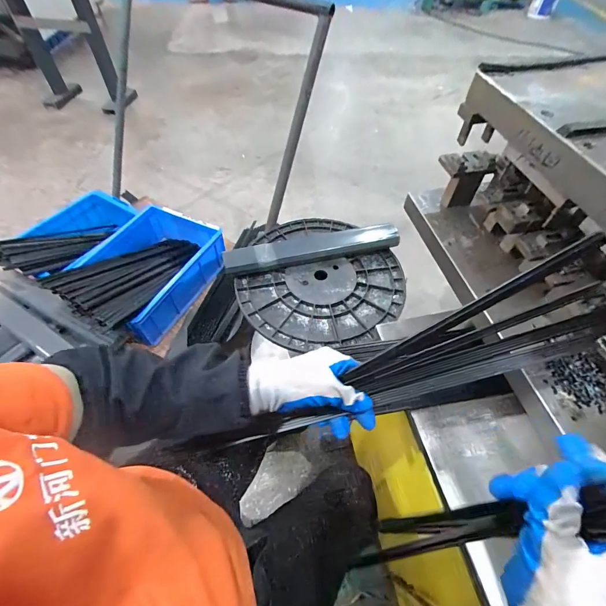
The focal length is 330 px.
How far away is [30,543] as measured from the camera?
6.94 inches

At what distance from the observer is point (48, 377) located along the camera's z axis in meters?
0.286

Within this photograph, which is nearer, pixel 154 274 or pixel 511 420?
pixel 511 420

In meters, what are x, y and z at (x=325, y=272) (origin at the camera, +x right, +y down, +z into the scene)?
(0.067, -0.089, 0.973)

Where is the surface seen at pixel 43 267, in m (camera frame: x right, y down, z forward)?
(-0.885, -0.121, 1.135)

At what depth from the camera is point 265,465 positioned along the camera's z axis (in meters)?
1.089

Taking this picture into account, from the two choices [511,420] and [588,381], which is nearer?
[588,381]

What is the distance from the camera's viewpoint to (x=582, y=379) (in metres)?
0.438

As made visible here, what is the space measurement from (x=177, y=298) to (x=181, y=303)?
3.1 centimetres

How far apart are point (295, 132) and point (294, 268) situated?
1.370 feet

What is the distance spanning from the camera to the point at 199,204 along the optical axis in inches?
70.69

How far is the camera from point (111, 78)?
2199 millimetres

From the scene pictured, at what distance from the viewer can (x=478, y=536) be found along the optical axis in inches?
11.93

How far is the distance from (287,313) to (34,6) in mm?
2501

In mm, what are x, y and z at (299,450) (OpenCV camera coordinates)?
(-11, 490, 1108)

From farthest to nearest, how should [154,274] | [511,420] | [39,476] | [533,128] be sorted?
[154,274] > [511,420] > [533,128] > [39,476]

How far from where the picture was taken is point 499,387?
54.7cm

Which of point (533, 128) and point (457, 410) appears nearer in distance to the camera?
point (533, 128)

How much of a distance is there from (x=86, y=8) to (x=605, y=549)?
9.301 ft

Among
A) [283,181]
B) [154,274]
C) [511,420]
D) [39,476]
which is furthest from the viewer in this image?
[154,274]

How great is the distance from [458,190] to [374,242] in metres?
0.381

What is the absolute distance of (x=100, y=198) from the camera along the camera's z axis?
1.369 m

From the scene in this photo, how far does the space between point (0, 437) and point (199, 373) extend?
0.532ft
